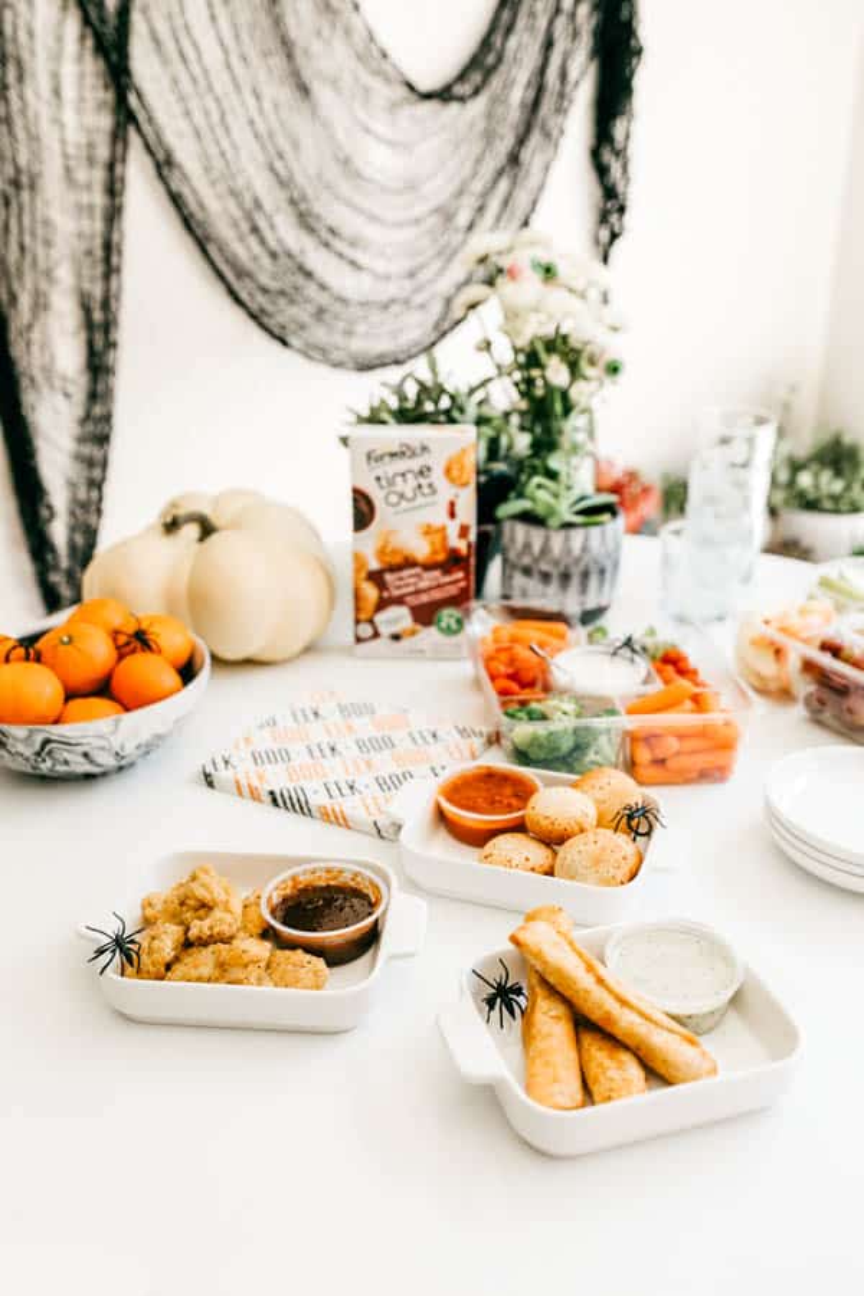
> length the white pumpkin @ <225, 573> please
a. 94 mm
b. 187 mm
b.
> For the log: distance between the white rectangular serving dish @ <645, 1115> and the plastic vegetable container @ <617, 729>?
a. 161 mm
b. 308 mm
c. 589 mm
d. 1128 mm
b.
> Please estimate the real-world length of the cardboard snack box, taking its longest visible dimension.
a. 181 mm
b. 306 mm
a.
> How wide is the cardboard snack box from the gripper's point of view?
a. 93 mm
b. 156 mm
a.
> Would you mind estimating how wide the white rectangular serving dish @ <645, 1115> is?
a. 23 mm
b. 111 mm
c. 51 mm
d. 243 mm
b.
> I'd like the distance from the camera to the plastic vegetable container @ <617, 729>.
a. 2156 mm
b. 1030 mm
c. 4515 mm
d. 9454 mm
b.
> Depth to the cardboard snack box, please.
a. 782 mm
b. 1214 mm
b.
